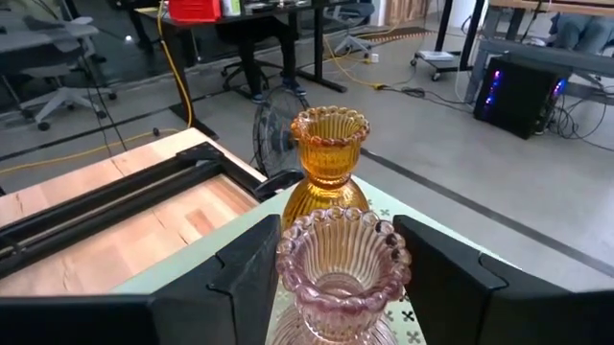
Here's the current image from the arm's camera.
> distance from camera to the amber holder seen at <329, 157>?
Maybe 15 cm.
> distance from camera to point <419, 65>?
Maybe 357 cm.
> distance from camera to the pink holder seen at <342, 273>?
Maybe 10 cm.
> distance from camera to point <468, 78>?
Maybe 301 cm.
> distance from camera to point <143, 113>?
Maybe 264 cm.
> distance from camera to point <598, 164>?
Maybe 197 cm.
> Estimate how far from the lens point <296, 42> is.
Its depth is about 409 cm.
